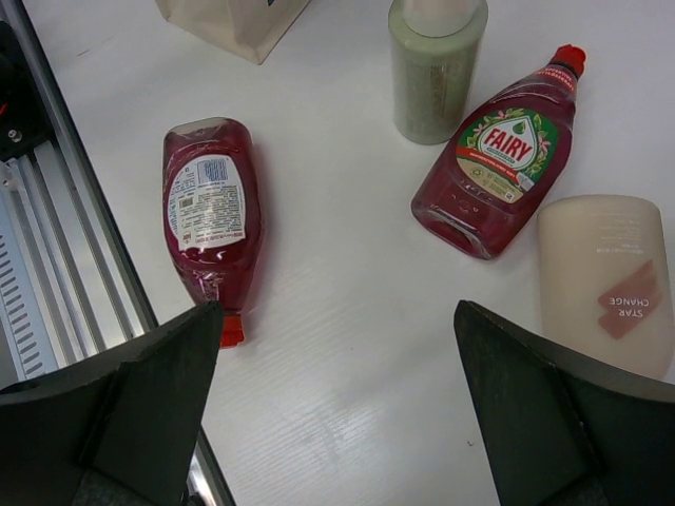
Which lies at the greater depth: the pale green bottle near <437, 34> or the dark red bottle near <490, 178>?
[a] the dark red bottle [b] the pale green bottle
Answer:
a
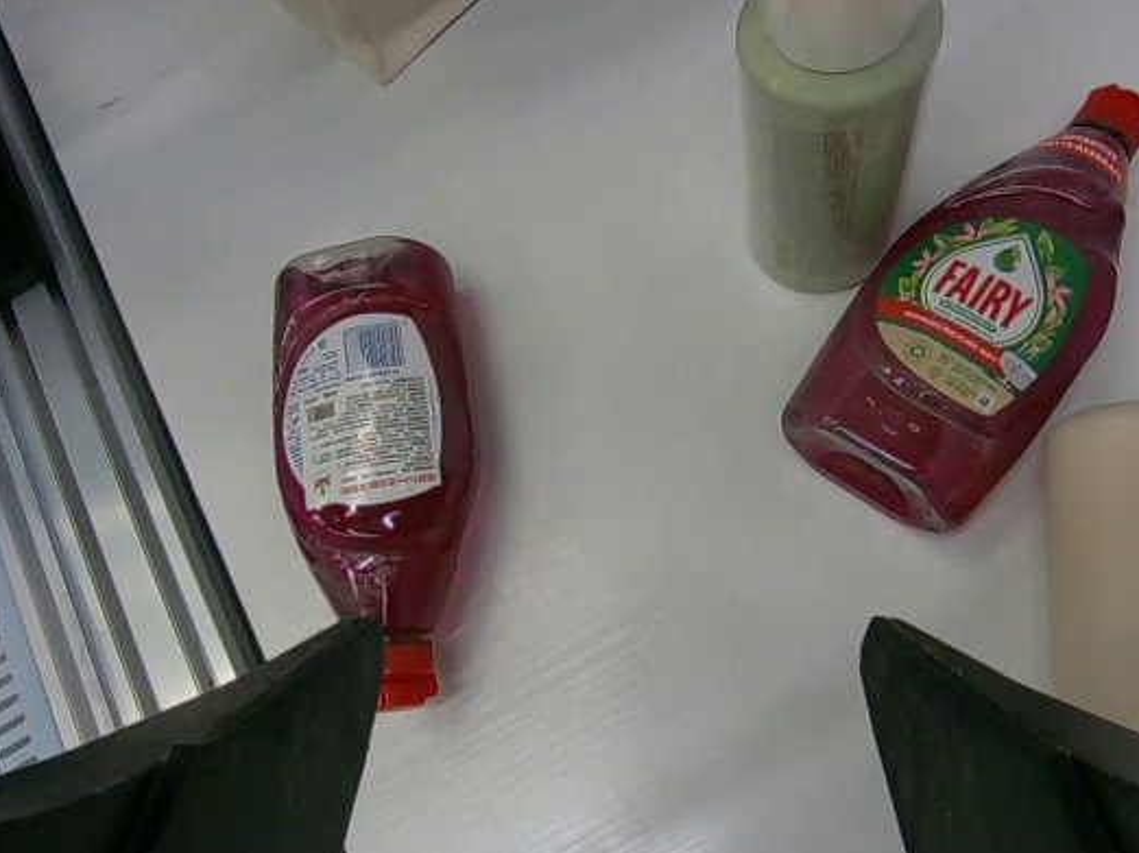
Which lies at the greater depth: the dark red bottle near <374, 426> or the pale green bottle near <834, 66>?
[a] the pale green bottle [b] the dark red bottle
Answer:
b
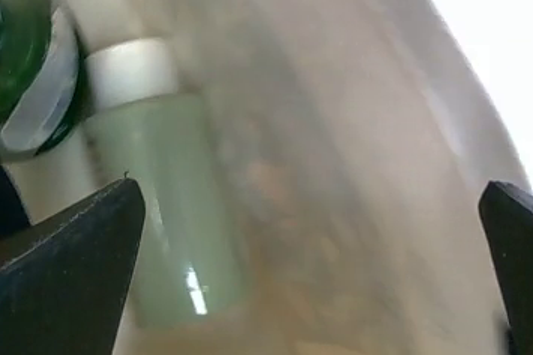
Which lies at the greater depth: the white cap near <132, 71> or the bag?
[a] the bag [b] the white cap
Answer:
b
